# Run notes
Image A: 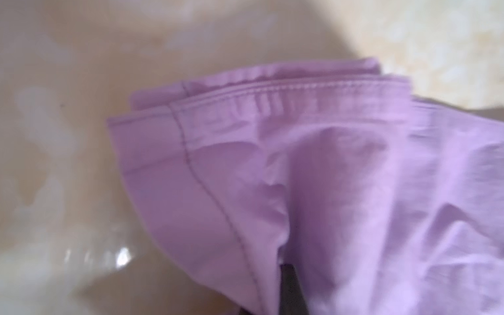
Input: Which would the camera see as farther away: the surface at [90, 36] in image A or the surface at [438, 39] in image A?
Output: The surface at [438, 39] in image A
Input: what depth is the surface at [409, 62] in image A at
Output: 13.3 cm
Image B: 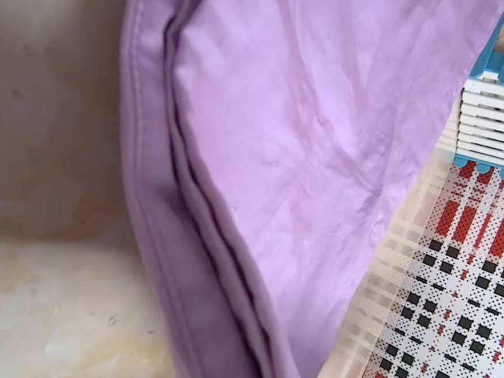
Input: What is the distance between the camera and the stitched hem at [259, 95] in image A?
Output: 7.8 cm
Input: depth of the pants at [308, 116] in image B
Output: 13.8 cm
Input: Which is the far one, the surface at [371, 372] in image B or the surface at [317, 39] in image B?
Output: The surface at [371, 372] in image B
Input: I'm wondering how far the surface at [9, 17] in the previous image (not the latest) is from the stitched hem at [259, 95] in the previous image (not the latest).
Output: 8.6 cm
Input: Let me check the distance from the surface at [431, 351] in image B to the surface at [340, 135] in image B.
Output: 71.2 cm
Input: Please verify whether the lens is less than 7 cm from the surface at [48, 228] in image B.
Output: No
